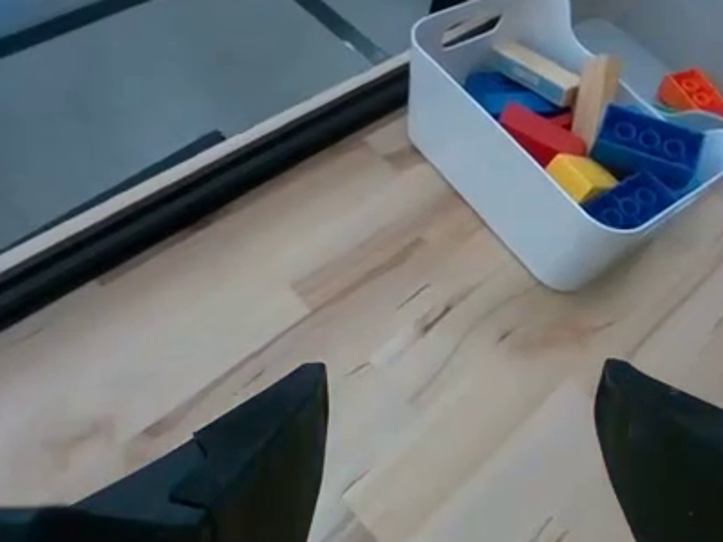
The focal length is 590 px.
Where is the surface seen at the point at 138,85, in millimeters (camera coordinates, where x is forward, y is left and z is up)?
(1627, 595, 495)

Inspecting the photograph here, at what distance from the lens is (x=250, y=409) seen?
0.085 metres

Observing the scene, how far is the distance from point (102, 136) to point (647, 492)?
64.65 inches

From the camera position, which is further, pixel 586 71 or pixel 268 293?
pixel 586 71

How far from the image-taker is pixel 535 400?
335 millimetres

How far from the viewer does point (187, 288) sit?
35.4 cm

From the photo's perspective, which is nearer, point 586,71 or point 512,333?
point 512,333

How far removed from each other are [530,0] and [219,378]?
340 millimetres

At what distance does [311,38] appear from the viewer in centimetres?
179.0

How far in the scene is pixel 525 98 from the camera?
1.367 feet

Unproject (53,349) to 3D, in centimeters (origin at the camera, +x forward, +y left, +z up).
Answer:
(32.6, 16.6, -4.3)

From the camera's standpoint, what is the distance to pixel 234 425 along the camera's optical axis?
0.259 feet

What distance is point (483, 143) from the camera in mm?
353

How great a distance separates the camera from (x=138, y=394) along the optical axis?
0.317 m

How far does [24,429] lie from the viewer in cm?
30.3

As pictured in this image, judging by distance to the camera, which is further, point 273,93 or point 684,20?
point 273,93

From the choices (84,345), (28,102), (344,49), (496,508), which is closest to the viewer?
(496,508)

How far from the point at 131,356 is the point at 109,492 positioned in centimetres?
28.3

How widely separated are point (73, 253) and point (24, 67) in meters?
1.561

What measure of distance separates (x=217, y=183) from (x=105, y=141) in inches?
50.95

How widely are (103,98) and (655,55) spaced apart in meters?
1.452

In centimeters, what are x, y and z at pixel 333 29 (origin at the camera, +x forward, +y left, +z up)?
(182.7, 8.3, 73.9)

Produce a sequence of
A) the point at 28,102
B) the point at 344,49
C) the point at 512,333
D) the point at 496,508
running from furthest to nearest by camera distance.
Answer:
the point at 344,49 > the point at 28,102 > the point at 512,333 > the point at 496,508
